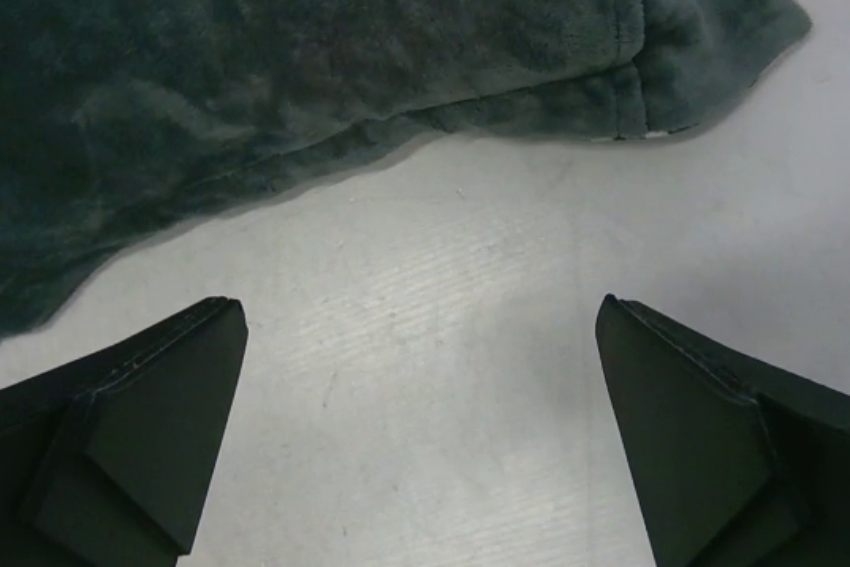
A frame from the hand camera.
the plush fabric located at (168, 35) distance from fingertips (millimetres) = 153
